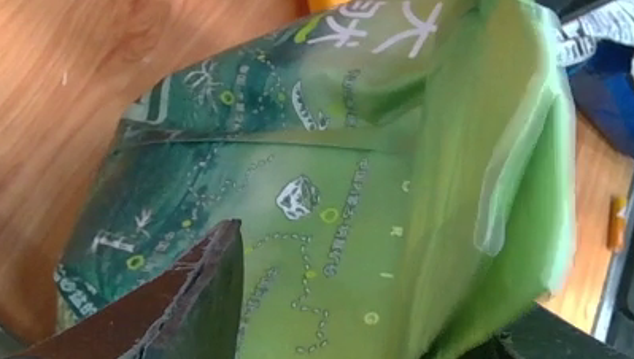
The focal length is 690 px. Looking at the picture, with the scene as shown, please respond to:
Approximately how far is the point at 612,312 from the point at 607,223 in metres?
0.069

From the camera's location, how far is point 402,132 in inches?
7.29

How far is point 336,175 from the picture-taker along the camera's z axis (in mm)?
189

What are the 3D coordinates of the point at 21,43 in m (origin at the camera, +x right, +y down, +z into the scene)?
(-0.149, -0.069, 0.347)

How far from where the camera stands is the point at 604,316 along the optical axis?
0.493 meters

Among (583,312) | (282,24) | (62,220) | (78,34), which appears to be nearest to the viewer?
(62,220)

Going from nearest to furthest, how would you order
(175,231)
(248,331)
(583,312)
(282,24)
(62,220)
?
(248,331) → (175,231) → (62,220) → (282,24) → (583,312)

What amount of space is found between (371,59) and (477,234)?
13.3cm

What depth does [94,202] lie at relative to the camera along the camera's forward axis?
0.249 metres

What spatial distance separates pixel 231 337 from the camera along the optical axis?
129 mm

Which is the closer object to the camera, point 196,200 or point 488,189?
point 488,189

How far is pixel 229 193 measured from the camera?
0.212 metres

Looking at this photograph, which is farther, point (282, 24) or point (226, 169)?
point (282, 24)

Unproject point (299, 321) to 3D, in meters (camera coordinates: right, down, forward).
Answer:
(-0.004, 0.034, 0.169)

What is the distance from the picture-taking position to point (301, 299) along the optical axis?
6.77 inches

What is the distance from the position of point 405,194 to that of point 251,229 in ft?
0.159

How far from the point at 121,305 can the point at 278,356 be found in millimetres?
76

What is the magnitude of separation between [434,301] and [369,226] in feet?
0.225

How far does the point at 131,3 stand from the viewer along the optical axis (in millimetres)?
382

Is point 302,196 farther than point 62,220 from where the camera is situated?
No

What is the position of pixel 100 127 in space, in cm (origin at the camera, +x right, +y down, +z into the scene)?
(-11.1, -2.7, 35.7)

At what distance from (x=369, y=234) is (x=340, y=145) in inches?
1.34

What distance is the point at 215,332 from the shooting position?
113 millimetres
